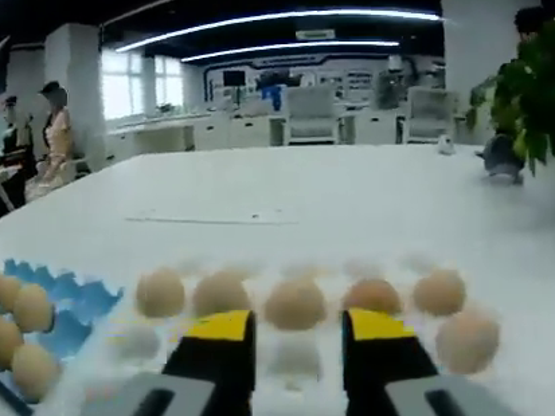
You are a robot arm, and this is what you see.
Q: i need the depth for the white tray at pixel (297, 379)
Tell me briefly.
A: Roughly 0.13 m.
